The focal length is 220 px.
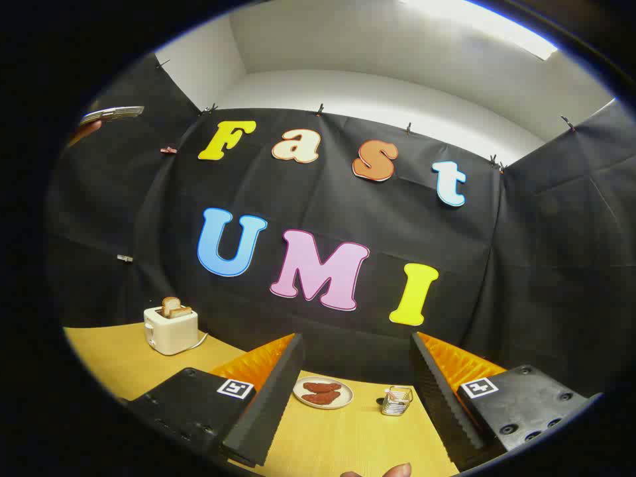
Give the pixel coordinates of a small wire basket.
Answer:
(397, 401)

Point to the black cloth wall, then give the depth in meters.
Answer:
[356, 218], 0.856 meters

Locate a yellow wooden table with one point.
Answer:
(117, 364)

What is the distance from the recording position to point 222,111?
110.9 centimetres

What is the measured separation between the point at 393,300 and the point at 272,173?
80.7 centimetres

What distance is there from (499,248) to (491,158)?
675mm

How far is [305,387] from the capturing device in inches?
21.94

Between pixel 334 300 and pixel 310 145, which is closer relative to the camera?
pixel 334 300

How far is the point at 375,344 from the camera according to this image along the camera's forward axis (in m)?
0.730

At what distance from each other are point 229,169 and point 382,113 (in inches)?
37.07

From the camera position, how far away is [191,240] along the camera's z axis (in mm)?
906

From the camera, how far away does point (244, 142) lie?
1.007 m

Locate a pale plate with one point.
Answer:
(322,393)

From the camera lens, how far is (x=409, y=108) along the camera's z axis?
108.8cm

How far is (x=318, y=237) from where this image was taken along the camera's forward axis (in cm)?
84.8

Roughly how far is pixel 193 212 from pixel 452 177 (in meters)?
1.274

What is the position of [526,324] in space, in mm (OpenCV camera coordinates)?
(741, 369, 451)

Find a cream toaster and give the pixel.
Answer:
(170, 330)

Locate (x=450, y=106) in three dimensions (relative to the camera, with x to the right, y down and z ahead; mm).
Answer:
(901, -1171, 1103)

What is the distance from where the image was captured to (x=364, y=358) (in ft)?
2.365

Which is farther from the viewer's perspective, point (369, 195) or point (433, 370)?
point (369, 195)

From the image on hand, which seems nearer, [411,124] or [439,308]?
[439,308]
